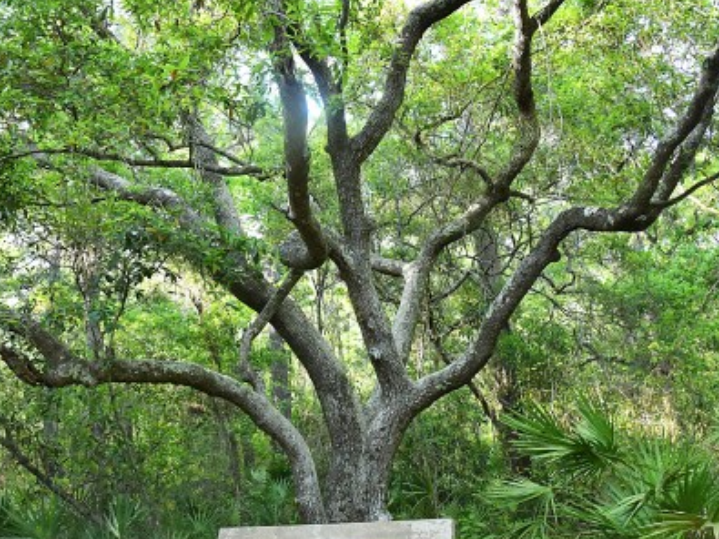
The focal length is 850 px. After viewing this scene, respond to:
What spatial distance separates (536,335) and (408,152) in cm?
298

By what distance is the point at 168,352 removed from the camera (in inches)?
463

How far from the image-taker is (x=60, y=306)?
7.97 metres

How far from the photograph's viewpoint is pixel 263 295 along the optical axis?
28.9 feet

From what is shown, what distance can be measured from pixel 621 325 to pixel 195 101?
8.15 meters

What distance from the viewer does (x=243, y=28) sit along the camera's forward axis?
7300mm

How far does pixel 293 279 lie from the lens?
27.5ft

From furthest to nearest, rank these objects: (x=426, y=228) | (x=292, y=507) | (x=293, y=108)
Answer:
(x=426, y=228)
(x=292, y=507)
(x=293, y=108)

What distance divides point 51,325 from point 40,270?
3.14 feet

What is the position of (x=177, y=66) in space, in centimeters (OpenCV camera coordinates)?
(-142, -158, 668)

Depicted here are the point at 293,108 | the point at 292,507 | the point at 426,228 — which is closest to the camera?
the point at 293,108

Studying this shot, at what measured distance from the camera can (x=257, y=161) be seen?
1270cm

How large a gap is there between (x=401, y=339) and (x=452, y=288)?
6.99 ft

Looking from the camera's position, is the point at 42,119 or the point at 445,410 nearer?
the point at 42,119

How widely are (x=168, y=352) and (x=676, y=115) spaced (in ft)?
23.6

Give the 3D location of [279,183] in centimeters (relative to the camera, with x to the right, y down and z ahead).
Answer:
(-122, -132, 1304)

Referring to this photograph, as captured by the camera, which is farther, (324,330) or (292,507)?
(324,330)

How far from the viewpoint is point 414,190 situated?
461 inches

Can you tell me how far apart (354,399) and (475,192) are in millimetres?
3418

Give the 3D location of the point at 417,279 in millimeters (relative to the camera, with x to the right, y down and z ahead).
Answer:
(657, 116, 9588)

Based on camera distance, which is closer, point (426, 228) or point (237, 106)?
point (237, 106)

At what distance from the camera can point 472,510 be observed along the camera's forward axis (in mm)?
9286

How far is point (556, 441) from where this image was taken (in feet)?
20.2
